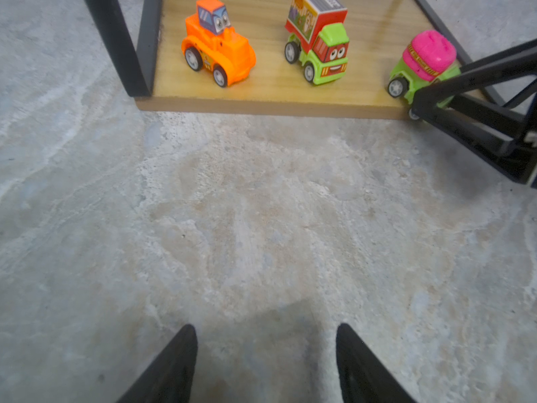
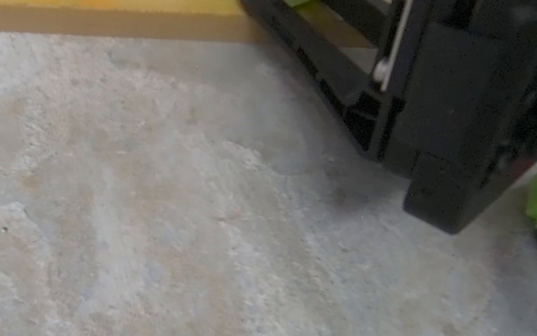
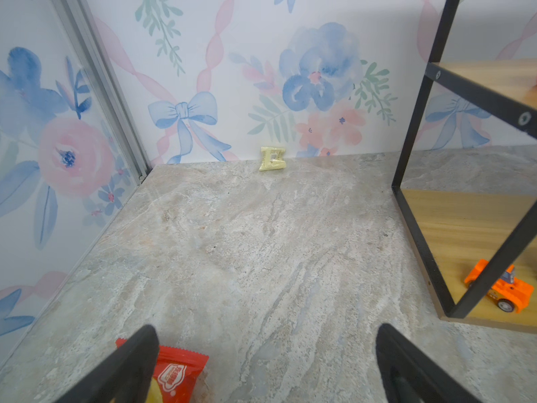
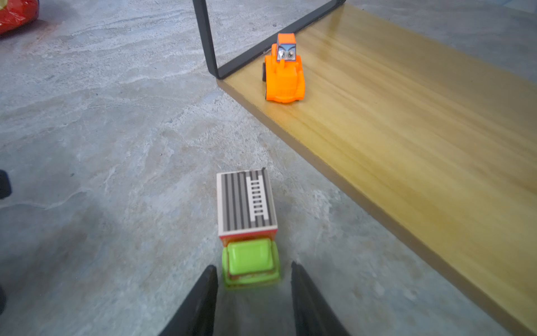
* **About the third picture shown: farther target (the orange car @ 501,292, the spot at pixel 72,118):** spot at pixel 72,118
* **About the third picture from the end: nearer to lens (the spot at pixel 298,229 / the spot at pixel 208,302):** spot at pixel 208,302
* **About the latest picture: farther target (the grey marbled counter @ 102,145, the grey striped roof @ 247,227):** grey marbled counter
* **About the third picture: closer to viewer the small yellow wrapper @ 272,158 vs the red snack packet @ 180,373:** red snack packet
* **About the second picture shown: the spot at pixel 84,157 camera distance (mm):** 144
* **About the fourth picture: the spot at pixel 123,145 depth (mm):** 146
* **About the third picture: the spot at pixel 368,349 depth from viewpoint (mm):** 206
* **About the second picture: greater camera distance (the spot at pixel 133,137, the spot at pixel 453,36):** spot at pixel 133,137
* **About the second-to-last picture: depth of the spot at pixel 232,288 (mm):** 261
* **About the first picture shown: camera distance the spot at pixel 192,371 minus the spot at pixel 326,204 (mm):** -55
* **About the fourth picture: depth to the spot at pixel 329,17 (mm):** 218
